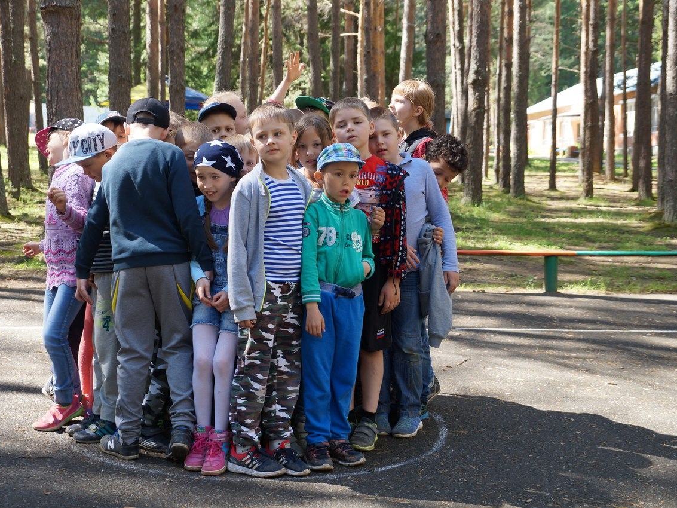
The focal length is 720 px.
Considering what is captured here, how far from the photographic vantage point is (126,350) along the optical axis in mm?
3957

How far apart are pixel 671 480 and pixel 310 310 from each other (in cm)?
215

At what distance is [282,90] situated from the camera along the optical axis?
5.43 metres

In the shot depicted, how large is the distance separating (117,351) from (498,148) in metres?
25.2

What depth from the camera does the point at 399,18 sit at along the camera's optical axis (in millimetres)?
37384

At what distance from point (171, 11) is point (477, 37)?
6.90 meters

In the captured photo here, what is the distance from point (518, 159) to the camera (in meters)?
21.7

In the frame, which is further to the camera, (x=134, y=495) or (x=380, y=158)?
(x=380, y=158)

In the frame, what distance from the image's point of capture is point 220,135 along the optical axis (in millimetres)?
4667

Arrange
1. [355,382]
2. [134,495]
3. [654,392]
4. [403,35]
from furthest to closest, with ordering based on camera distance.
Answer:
[403,35], [654,392], [355,382], [134,495]

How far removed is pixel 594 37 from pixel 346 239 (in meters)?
20.5

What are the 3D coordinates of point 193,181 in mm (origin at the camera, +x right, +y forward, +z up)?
(-887, 4423, 441)

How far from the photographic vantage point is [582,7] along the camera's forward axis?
2551cm

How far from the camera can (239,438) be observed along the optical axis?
12.7ft

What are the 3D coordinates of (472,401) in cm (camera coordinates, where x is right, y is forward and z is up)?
(97, 528, -108)

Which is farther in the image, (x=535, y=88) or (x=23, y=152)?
(x=535, y=88)

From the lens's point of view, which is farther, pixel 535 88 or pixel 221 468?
pixel 535 88

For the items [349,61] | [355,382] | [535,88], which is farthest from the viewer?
[535,88]

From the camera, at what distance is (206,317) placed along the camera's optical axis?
3956 mm

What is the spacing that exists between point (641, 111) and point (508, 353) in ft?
62.7

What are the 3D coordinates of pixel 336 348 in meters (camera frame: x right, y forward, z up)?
(-0.01, 4.10, -0.54)

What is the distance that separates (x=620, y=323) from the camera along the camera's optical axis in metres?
7.95

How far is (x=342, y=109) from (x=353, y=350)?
1391 mm
